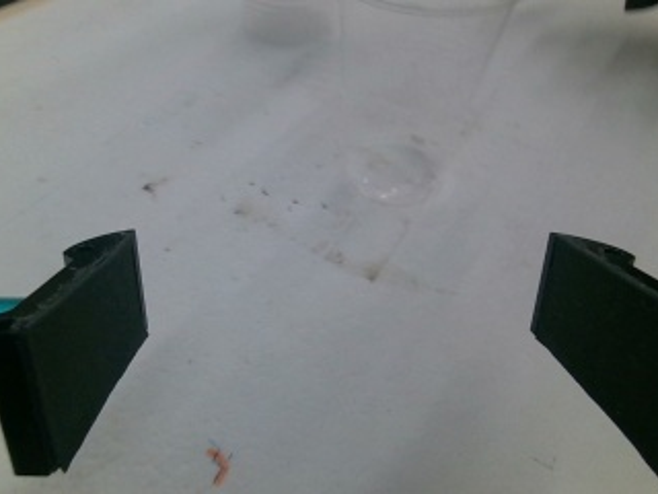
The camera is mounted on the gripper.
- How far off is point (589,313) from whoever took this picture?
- Approximately 8.7 cm.
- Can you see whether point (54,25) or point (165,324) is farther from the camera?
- Point (54,25).
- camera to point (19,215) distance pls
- Approximately 20.3 cm.
